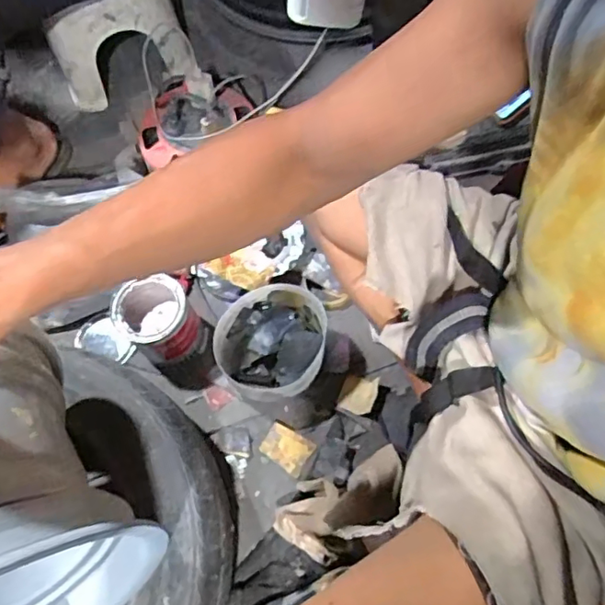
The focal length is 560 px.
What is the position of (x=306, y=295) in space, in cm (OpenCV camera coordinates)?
(0.6, -1.0, 81.8)

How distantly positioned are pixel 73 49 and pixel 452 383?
882 millimetres

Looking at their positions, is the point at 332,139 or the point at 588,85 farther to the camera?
the point at 332,139

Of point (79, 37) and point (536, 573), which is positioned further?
point (79, 37)

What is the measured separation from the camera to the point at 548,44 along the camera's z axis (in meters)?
0.265

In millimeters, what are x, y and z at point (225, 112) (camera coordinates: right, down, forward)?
(-128, -317, 934)

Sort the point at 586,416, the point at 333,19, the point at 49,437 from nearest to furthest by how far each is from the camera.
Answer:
the point at 586,416, the point at 49,437, the point at 333,19

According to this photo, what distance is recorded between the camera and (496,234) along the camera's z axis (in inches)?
23.34

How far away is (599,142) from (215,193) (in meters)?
0.235

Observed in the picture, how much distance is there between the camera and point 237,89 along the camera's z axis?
0.966 metres

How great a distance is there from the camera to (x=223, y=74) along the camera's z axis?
1103mm

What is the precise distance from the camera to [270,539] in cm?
76.8

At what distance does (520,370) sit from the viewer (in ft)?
1.328

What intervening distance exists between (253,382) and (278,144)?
47.5 cm

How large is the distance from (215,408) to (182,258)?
0.480m

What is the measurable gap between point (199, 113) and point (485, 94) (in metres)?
0.719

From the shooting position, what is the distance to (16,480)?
1.392 ft

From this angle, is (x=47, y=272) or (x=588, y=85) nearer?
(x=588, y=85)

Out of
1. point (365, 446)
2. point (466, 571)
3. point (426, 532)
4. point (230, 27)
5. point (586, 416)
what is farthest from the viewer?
point (230, 27)

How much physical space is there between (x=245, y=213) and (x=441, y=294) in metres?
0.250

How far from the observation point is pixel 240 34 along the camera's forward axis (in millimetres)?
1080

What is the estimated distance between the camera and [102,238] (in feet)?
1.199

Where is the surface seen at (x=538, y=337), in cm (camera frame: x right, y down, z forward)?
(18.0, 2.7, 42.7)
